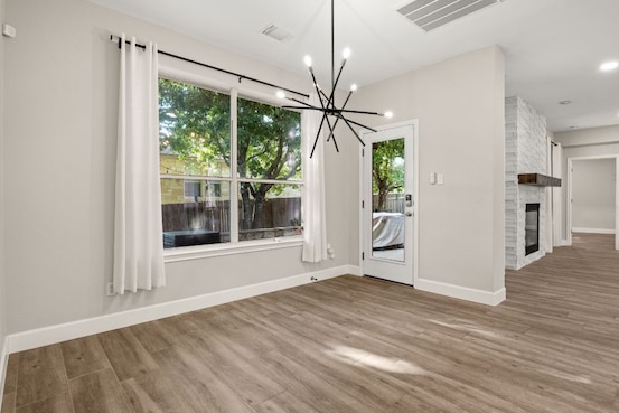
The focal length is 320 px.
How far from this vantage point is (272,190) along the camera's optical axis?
168 inches

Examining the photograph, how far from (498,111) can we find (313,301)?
2.99 m

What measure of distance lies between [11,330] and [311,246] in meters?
2.95

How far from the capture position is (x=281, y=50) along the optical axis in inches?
144

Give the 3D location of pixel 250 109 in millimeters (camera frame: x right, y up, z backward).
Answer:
(-739, 1229, -4014)

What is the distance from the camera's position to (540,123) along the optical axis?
6.19 m

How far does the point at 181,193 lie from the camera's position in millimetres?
3442

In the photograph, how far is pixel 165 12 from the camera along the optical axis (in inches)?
117

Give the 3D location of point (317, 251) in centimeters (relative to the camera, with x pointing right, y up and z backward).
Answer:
(12, -61, -436)

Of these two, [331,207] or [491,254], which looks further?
[331,207]

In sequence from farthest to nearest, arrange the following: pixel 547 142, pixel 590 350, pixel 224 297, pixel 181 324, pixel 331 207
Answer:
pixel 547 142 > pixel 331 207 > pixel 224 297 > pixel 181 324 > pixel 590 350

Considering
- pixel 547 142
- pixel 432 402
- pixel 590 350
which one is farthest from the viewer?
pixel 547 142

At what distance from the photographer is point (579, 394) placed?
1844mm

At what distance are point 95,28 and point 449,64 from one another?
369 centimetres

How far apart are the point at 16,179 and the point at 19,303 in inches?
37.4

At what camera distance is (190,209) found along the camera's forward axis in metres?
3.53

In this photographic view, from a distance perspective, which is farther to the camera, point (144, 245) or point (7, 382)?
point (144, 245)

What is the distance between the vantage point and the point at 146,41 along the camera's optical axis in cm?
309

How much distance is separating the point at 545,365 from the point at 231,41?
160 inches

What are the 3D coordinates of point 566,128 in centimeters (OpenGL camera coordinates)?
(622, 189, -736)

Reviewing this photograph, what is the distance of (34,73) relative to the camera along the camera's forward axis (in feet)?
8.48

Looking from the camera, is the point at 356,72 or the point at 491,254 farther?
the point at 356,72

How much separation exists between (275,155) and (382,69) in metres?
1.81
